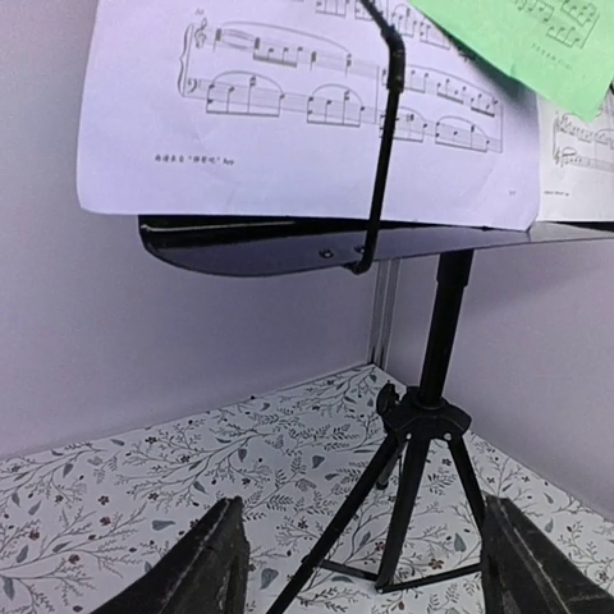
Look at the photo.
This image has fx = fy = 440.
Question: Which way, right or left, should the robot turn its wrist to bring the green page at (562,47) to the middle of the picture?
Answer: right

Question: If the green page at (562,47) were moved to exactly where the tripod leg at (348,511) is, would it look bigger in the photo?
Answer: no

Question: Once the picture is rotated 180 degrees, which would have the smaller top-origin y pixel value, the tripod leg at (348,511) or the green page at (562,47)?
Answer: the tripod leg

